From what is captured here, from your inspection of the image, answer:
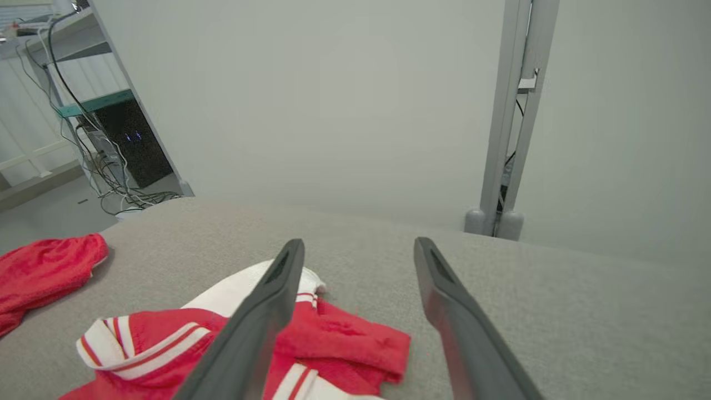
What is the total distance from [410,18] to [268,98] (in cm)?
34.5

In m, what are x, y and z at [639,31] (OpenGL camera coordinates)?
(0.361, 0.212, -0.320)

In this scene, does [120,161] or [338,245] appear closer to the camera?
[338,245]

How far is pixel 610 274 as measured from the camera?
26.1 cm

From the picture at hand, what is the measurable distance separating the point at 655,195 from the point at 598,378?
1.304 ft

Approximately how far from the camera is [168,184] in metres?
1.432

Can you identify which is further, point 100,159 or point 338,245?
point 100,159

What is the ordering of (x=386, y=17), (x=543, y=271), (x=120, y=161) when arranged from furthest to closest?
(x=120, y=161), (x=386, y=17), (x=543, y=271)

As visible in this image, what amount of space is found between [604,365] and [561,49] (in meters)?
0.390

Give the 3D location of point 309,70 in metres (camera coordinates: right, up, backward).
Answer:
(-0.086, 0.255, -0.537)

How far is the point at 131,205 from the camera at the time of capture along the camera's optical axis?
131.9 centimetres

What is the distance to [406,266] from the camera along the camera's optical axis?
11.50 inches

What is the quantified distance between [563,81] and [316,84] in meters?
0.415

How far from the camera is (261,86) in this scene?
23.78 inches

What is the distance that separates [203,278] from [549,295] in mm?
353

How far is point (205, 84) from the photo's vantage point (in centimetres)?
66.7

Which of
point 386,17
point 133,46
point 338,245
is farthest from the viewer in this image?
point 133,46

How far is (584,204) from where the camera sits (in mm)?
459

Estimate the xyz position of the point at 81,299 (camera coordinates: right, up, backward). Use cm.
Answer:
(-31.6, -11.6, -30.8)

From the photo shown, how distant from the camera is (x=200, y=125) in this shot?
0.760 m

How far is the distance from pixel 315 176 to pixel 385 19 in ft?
1.204

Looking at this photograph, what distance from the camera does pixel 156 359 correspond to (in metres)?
0.184

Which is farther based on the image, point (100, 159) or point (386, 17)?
point (100, 159)
